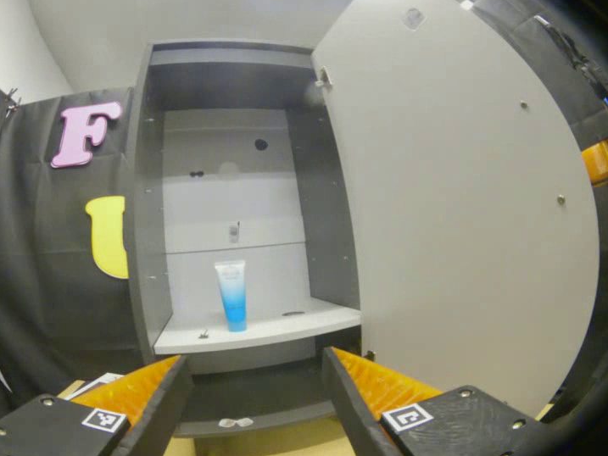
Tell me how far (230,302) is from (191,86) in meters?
0.581

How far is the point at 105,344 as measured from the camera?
0.664m

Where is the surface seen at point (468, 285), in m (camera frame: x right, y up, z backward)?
(0.194, -0.073, -0.267)

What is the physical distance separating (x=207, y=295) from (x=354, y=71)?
2.116 ft

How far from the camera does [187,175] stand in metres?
0.647

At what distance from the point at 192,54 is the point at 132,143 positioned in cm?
30.4

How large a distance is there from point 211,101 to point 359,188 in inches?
20.08

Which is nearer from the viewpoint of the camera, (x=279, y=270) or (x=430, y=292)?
(x=430, y=292)

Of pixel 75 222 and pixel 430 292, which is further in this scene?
pixel 75 222

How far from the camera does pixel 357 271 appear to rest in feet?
1.602

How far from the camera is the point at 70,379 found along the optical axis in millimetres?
571

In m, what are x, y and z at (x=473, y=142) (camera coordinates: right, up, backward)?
(0.195, 0.103, -0.246)

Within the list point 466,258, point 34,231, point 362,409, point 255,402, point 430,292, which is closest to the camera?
point 362,409

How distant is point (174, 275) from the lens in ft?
1.944

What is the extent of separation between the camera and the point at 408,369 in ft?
1.100

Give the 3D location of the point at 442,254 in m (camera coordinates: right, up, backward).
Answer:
(0.174, -0.037, -0.306)

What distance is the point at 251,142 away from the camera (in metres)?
0.732

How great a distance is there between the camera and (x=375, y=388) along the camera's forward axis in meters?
0.099

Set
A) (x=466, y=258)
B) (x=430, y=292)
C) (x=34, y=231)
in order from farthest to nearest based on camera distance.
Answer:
(x=34, y=231) > (x=430, y=292) > (x=466, y=258)

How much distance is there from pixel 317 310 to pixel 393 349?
19.9 cm

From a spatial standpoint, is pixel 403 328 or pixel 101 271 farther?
pixel 101 271

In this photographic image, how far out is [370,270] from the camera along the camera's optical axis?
44.2 centimetres

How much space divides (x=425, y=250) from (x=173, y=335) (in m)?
0.420
